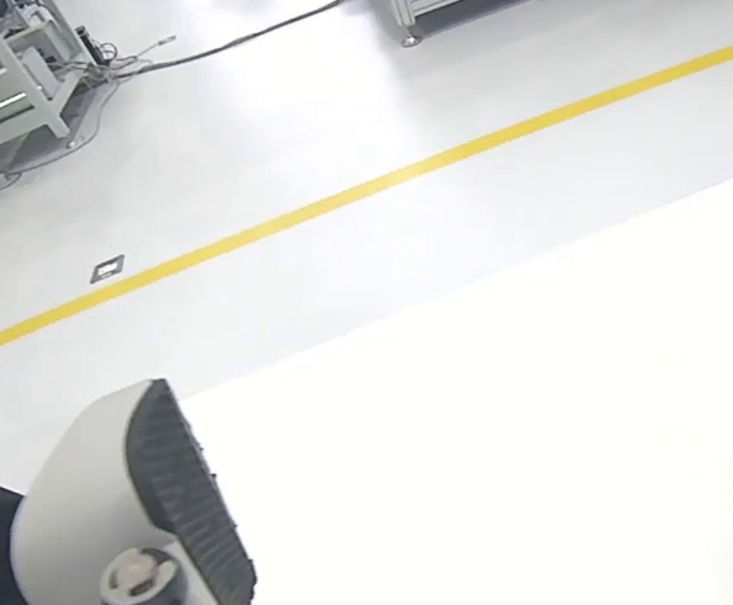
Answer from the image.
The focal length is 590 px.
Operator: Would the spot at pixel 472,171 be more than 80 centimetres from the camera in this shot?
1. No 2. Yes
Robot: 2.
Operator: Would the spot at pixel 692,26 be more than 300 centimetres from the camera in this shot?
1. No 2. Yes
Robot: 1.
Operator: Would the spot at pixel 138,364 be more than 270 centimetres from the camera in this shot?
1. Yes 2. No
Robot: 2.
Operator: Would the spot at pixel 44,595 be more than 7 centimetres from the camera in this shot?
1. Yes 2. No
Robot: 1.
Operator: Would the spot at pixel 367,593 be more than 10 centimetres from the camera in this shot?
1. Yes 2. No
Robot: 1.
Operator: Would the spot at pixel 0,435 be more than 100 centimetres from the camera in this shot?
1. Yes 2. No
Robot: 1.
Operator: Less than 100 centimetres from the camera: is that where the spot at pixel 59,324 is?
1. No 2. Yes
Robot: 1.
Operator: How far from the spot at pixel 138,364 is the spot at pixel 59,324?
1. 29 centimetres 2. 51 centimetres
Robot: 2.
